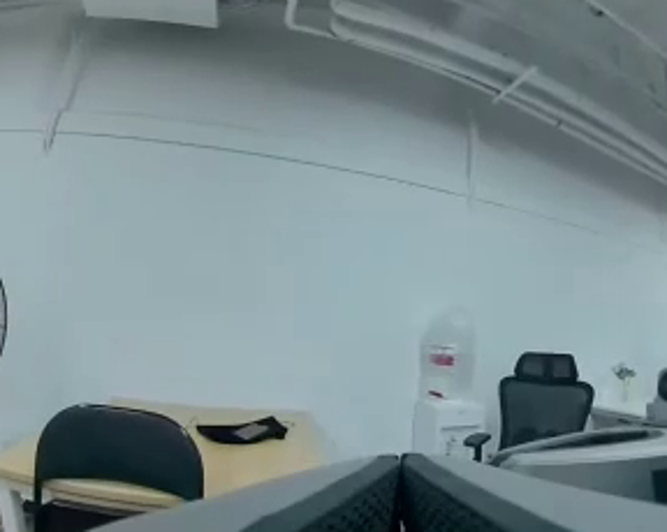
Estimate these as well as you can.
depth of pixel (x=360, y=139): 2.25 meters
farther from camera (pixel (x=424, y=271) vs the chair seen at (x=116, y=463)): Pixel (x=424, y=271)
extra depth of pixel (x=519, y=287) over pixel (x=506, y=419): 0.50 meters
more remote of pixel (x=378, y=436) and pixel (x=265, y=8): Pixel (x=265, y=8)
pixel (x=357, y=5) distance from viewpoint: 1.68 meters
